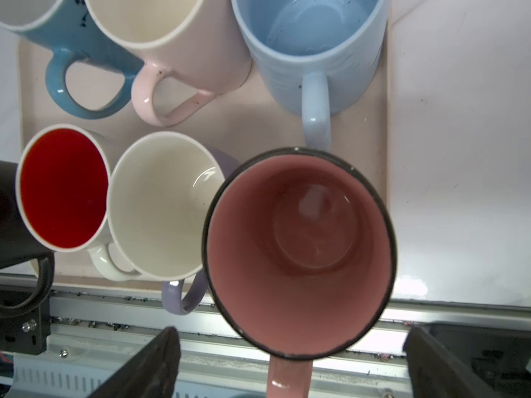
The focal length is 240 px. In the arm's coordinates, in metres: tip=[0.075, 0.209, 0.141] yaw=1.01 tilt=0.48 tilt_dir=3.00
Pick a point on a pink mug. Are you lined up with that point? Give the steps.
Pink mug: at (300, 248)
Going straight down, the gripper lands at: (314, 260)
Error right in the image ≈ -0.013 m
Error up in the image ≈ 0.008 m
Image right, in the arm's axes = (cos(yaw), sin(yaw)) = (cos(1.01), sin(1.01)) = (0.532, 0.847)
Image up, in the arm's axes = (-sin(yaw), cos(yaw)) = (-0.847, 0.532)
Move = error right × image right + error up × image up = -0.013 × (0.532, 0.847) + 0.008 × (-0.847, 0.532) = (-0.014, -0.007) m
Goal = tip + move = (0.075, 0.209) + (-0.014, -0.007) = (0.061, 0.202) m
Distance to move = √((-0.014)² + (-0.007)²) = 0.016 m
Lined up (within 0.02 m)? 0.016 < 0.02, so yes
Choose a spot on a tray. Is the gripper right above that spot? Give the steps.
Tray: at (242, 123)
Going straight down, the gripper lands at: (314, 260)
Error right in the image ≈ -0.069 m
Error up in the image ≈ 0.117 m
Image right, in the arm's axes = (cos(yaw), sin(yaw)) = (cos(1.01), sin(1.01)) = (0.532, 0.847)
Image up, in the arm's axes = (-sin(yaw), cos(yaw)) = (-0.847, 0.532)
Move = error right × image right + error up × image up = -0.069 × (0.532, 0.847) + 0.117 × (-0.847, 0.532) = (-0.136, 0.004) m
Goal = tip + move = (0.075, 0.209) + (-0.136, 0.004) = (-0.061, 0.213) m
Distance to move = √((-0.136)² + 0.004²) = 0.136 m
Lined up (within 0.02 m)? 0.136 ≥ 0.02, so no
